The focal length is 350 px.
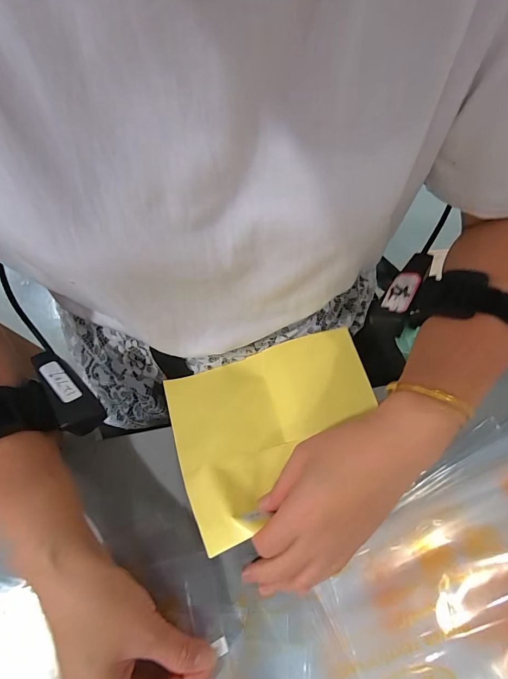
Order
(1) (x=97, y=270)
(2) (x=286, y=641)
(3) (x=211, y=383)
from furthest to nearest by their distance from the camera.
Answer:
(3) (x=211, y=383) > (2) (x=286, y=641) > (1) (x=97, y=270)

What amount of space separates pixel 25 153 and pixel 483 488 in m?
0.392

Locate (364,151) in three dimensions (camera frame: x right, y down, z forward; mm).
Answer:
(57, -93, 189)

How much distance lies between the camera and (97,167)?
0.596ft

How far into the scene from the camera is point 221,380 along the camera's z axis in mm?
351

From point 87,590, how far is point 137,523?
8.2cm

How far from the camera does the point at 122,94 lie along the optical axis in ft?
0.535

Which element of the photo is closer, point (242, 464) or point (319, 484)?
point (319, 484)

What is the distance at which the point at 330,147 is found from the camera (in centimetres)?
18.8

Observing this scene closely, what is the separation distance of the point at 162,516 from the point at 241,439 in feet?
0.306

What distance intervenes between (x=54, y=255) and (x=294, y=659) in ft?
1.087

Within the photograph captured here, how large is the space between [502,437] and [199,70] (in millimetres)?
363

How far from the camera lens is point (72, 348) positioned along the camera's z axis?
39.4 centimetres

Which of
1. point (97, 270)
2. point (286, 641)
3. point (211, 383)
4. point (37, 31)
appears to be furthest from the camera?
point (211, 383)

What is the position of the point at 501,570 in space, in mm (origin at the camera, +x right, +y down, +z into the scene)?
(210, 197, 264)

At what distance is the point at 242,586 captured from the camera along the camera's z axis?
10.64 inches

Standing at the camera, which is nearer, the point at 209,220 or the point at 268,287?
the point at 209,220

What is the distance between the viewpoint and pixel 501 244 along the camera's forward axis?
24.4 centimetres

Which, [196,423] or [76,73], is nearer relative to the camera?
[76,73]

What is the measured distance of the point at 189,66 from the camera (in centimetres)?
15.5

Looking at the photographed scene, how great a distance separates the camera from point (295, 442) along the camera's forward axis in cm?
30.8

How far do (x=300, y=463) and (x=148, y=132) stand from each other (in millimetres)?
215

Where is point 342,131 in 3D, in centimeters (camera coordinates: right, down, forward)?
(4.4, -9.9, 18.2)
